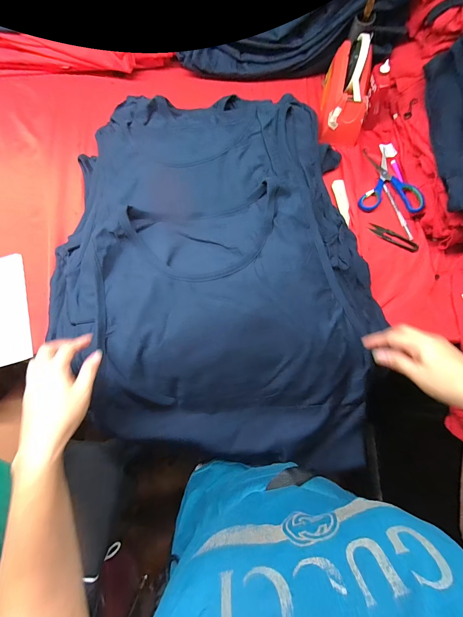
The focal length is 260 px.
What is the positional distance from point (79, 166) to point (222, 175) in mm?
310

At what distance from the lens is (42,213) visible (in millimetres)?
511

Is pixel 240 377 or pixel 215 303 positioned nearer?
pixel 215 303

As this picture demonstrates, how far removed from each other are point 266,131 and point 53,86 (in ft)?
1.71

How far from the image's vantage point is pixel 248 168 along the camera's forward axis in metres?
0.46

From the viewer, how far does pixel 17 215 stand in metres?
0.51

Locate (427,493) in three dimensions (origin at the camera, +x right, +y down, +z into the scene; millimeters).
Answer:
(545, 513, 713)

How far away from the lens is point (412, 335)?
319 mm

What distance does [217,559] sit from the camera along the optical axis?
205 mm

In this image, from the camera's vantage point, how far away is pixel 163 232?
0.43 m

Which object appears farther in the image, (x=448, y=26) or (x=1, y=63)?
(x=1, y=63)

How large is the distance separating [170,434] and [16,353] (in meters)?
0.31

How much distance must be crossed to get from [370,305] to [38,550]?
53.0 centimetres

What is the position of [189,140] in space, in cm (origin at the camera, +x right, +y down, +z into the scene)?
(-7.8, -31.2, 47.6)

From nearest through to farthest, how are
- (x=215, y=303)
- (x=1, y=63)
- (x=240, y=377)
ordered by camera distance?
1. (x=215, y=303)
2. (x=240, y=377)
3. (x=1, y=63)

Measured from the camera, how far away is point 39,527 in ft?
0.81

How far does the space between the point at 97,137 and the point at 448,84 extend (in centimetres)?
68.6

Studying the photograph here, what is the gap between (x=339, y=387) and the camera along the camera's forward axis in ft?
1.50

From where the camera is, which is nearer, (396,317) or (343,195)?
(396,317)

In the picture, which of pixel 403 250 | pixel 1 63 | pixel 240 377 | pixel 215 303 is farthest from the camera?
pixel 1 63

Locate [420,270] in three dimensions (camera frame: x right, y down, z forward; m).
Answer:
(0.355, -0.071, 0.483)

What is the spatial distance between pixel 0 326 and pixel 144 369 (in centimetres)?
27.3

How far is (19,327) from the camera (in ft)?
1.49
